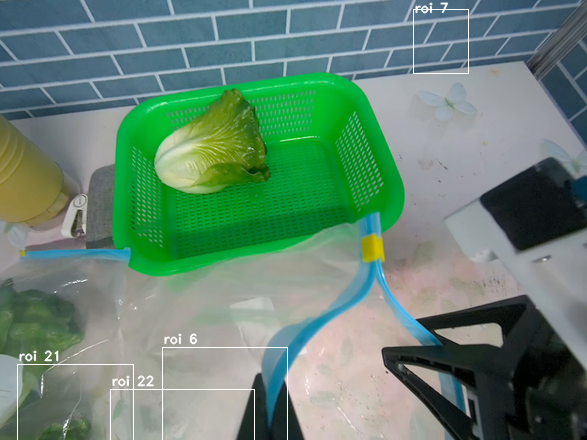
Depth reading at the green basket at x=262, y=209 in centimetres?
41 cm.
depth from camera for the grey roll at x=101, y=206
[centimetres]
36 cm.
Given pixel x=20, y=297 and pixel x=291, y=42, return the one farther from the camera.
Pixel x=291, y=42.
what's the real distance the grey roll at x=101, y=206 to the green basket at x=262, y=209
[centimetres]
25 cm.
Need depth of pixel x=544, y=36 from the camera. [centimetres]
58 cm.
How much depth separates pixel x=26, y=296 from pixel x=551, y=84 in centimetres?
32 cm.
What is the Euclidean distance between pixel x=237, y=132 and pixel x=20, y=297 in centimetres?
34 cm.
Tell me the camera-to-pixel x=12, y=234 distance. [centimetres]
36 cm.
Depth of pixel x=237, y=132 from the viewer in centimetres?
34 cm.
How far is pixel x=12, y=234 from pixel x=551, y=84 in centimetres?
106 cm.
